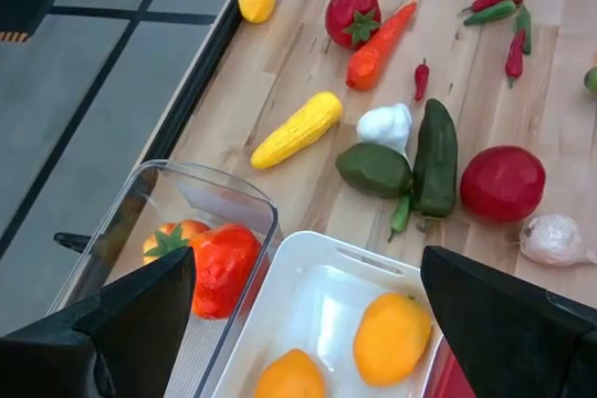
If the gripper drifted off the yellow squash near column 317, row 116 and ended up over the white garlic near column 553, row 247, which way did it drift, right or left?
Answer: right
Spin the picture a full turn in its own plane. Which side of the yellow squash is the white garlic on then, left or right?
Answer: right
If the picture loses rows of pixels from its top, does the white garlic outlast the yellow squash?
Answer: yes
